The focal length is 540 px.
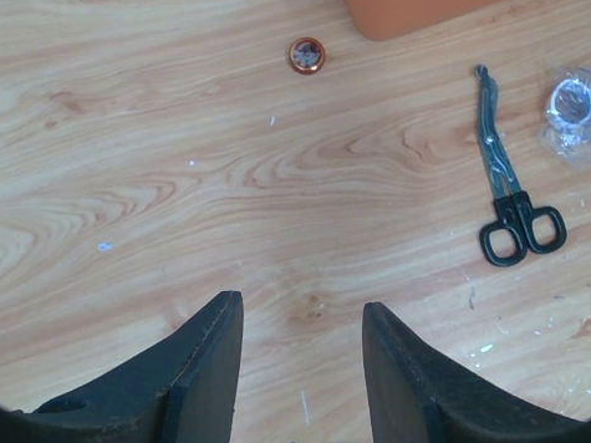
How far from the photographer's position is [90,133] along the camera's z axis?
0.38 metres

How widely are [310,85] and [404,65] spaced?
0.234 feet

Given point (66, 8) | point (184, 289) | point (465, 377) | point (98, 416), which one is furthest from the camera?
point (66, 8)

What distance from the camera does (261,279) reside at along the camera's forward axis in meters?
0.37

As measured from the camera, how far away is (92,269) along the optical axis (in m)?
0.37

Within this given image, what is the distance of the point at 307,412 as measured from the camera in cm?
35.8

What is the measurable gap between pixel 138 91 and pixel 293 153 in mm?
118

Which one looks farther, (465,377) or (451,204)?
(451,204)

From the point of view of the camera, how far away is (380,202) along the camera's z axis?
38.1 cm

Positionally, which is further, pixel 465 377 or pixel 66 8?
pixel 66 8

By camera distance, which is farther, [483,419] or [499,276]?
[499,276]

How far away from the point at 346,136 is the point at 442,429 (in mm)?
334

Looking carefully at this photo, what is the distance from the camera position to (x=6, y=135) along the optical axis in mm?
378

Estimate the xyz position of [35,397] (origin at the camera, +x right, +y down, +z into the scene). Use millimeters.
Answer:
(-173, 117, 354)

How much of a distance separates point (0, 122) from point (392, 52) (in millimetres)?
284

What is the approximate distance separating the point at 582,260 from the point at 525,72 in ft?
0.47

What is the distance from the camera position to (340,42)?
15.64 inches

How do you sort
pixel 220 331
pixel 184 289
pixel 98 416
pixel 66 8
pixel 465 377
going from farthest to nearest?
pixel 66 8, pixel 184 289, pixel 220 331, pixel 465 377, pixel 98 416

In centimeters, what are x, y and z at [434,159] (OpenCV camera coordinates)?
(10.0, -4.4, 38.7)

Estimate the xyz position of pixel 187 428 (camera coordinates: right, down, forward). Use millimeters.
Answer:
(-16, 31, 80)

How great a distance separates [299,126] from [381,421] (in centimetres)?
30.1

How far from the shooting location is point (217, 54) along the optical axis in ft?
1.29

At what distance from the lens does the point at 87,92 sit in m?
0.39
